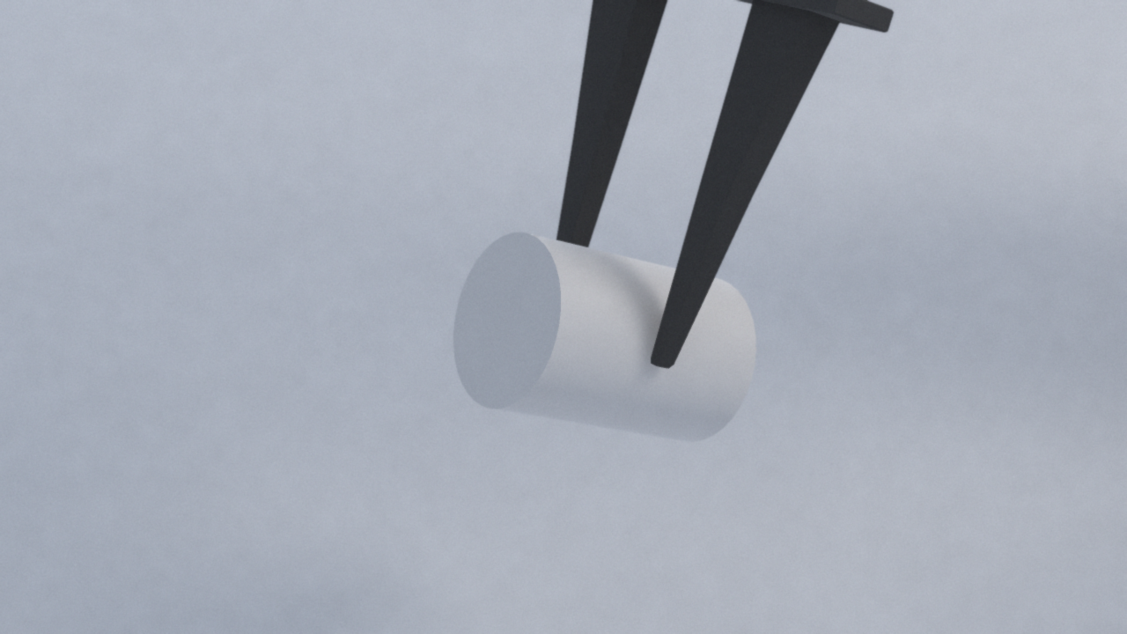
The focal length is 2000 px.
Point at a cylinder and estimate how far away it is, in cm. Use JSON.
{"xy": [597, 342], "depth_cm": 51.8}
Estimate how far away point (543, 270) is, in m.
0.52
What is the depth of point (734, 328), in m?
0.55
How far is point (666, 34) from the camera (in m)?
0.92
